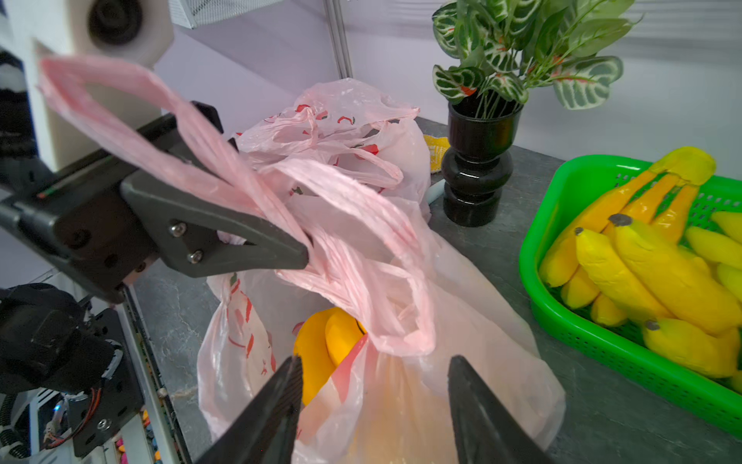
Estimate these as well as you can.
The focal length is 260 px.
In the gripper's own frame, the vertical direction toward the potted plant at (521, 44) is up.
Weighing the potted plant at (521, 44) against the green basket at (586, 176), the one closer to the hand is the potted plant.
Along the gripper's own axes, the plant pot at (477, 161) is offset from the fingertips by 14.3 cm to the right, 0.0 cm up and 29.9 cm forward.
